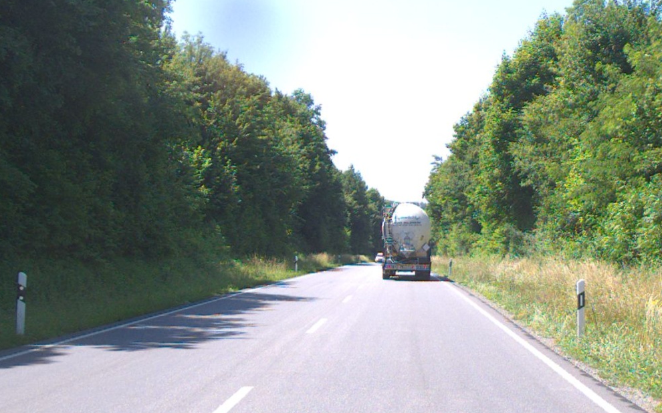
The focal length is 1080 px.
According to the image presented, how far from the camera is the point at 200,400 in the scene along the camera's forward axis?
1115 centimetres

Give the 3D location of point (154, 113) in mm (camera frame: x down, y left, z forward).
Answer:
(-3401, 6817, 42877)

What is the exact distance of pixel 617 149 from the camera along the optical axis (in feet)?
109

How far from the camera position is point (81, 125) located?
3785cm

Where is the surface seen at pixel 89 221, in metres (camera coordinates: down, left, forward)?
(0.49, 8.02, 37.05)

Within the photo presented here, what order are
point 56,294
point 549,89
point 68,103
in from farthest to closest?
point 549,89 > point 68,103 > point 56,294

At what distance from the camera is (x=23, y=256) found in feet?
104

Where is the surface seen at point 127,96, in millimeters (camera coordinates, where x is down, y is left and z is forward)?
(-3802, 7367, 40486)

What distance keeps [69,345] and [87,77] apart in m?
17.1

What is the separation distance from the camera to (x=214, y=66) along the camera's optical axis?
7303cm

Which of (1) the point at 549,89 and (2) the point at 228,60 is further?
(2) the point at 228,60

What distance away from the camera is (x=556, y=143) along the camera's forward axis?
53273 millimetres

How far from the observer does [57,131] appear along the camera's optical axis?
34.3 m

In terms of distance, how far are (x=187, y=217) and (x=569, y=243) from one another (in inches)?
813

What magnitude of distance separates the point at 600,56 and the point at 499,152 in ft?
66.7

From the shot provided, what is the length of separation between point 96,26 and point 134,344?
1613 cm

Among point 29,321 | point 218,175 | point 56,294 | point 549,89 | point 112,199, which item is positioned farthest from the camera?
point 218,175

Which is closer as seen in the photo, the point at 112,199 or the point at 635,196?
the point at 635,196

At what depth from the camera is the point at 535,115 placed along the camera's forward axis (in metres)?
55.4

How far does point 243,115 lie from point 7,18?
155 feet

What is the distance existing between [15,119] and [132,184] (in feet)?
36.9

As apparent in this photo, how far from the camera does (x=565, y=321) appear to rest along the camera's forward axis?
868 inches

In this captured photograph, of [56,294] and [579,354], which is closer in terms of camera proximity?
[579,354]
